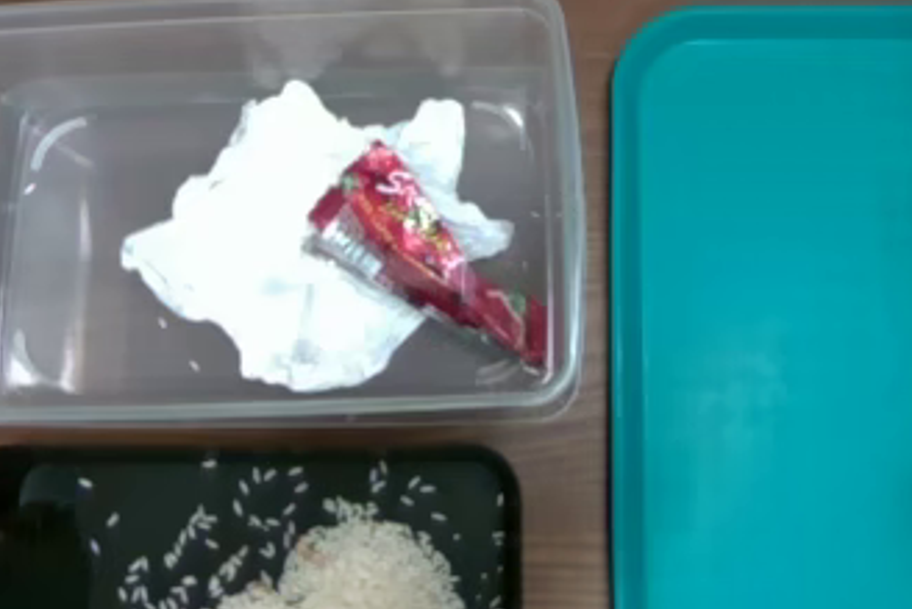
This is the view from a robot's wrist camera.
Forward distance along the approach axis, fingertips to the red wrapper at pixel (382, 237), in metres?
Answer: 0.312 metres from the fingertips.
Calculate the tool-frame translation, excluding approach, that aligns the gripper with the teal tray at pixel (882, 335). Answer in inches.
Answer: The in-plane displacement from the gripper axis to the teal tray at pixel (882, 335) amounts to 7.2 inches to the right and 7.0 inches down.
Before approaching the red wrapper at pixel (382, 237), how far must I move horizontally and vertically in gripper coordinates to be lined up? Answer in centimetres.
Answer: Shift 6.7 centimetres to the left and 12.0 centimetres down.
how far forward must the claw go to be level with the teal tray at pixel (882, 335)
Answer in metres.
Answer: The teal tray at pixel (882, 335): 0.320 metres.
